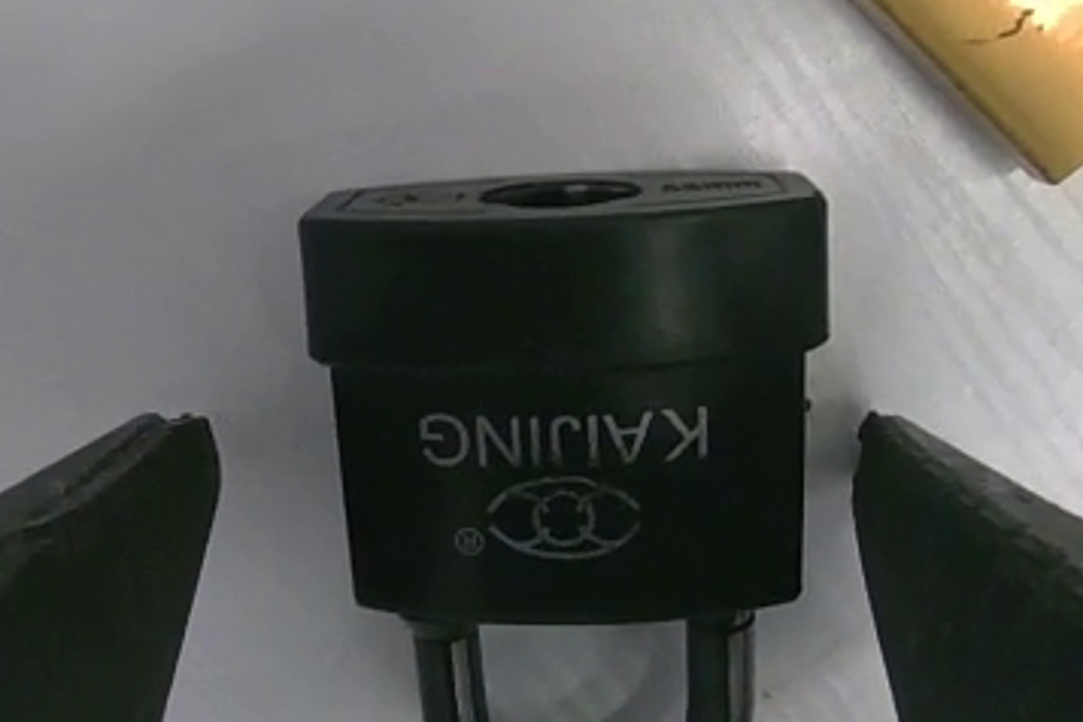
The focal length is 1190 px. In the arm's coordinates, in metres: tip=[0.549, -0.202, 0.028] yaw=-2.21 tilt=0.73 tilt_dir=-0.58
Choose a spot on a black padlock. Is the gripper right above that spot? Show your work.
Black padlock: at (568, 359)
Where the gripper would land: (526, 441)
Gap right in the picture ≈ 0.006 m
Gap up in the picture ≈ 0.016 m
Picture right, in the arm's axes = (cos(yaw), sin(yaw)) = (cos(-2.21), sin(-2.21)) = (-0.597, -0.803)
Picture up, in the arm's axes = (-sin(yaw), cos(yaw)) = (0.803, -0.597)
Move = gap right × picture right + gap up × picture up = 0.006 × (-0.597, -0.803) + 0.016 × (0.803, -0.597) = (0.009, -0.014) m
Target = tip + move = (0.549, -0.202) + (0.009, -0.014) = (0.558, -0.216) m
Distance to move = √(0.009² + (-0.014)²) = 0.017 m
Lined up (within 0.02 m)? 0.017 < 0.02, so yes
